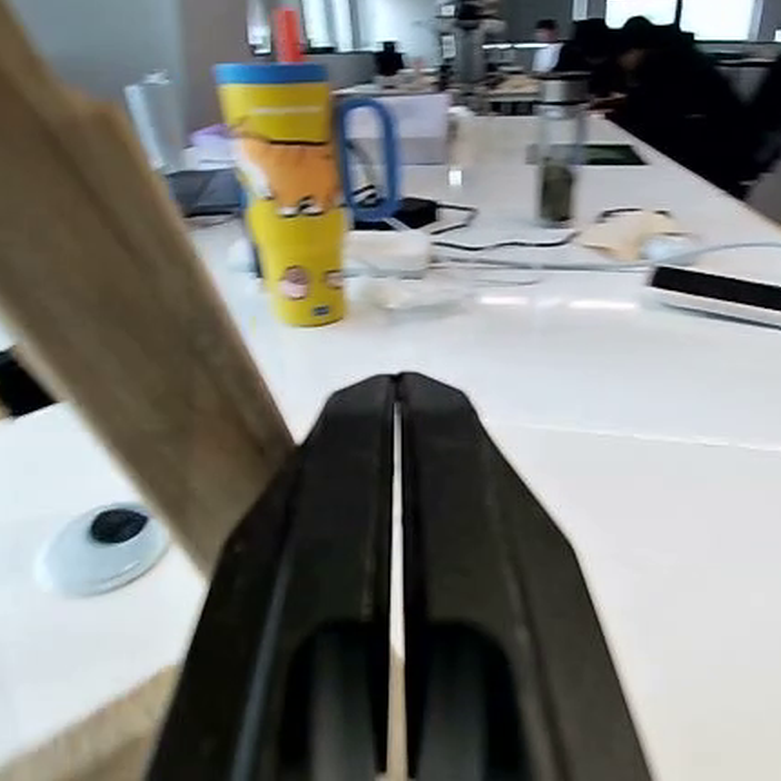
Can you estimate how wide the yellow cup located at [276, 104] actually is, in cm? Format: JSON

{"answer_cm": 7.5}

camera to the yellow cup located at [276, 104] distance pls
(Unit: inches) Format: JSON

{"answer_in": 15.5}

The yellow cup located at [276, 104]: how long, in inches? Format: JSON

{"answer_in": 7.8}

